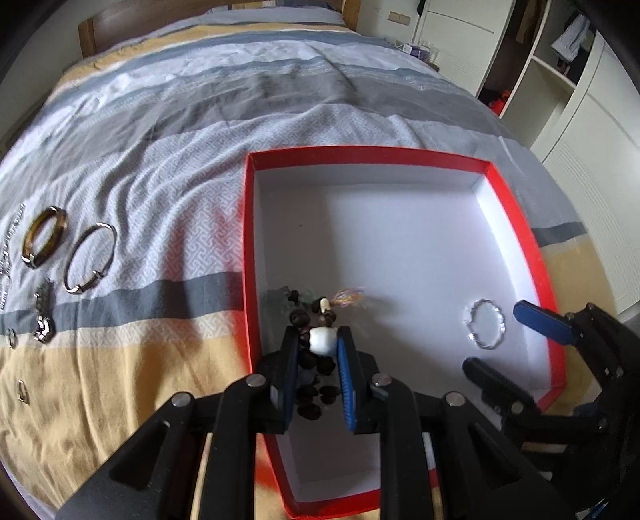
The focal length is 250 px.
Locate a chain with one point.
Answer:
[5, 261]

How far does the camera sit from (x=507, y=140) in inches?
11.26

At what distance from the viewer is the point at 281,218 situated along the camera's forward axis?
0.538 ft

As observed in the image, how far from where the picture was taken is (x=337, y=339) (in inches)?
4.25

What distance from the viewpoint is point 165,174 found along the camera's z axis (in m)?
0.179

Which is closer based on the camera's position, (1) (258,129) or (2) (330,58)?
(1) (258,129)

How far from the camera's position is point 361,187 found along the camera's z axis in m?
0.180

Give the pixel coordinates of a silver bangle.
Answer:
(91, 257)

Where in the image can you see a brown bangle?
[45,235]

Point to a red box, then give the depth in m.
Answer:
(360, 154), 0.157 m

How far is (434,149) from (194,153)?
0.246m

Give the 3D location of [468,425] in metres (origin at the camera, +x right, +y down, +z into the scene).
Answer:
(0.045, 0.046, 0.051)

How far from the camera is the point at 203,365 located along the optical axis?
115 millimetres

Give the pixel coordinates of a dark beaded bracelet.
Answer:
(299, 319)

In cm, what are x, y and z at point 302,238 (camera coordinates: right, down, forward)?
(-0.9, -2.0, 15.9)

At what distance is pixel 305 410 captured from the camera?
103 millimetres

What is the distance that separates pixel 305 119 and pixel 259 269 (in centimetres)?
16.7

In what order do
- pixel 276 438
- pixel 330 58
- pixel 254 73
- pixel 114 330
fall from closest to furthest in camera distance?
pixel 276 438
pixel 114 330
pixel 254 73
pixel 330 58

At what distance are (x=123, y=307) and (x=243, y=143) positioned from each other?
16.6 cm

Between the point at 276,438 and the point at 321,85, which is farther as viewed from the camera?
the point at 321,85

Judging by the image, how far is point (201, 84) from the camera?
0.907 feet

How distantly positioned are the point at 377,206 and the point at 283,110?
6.24 inches
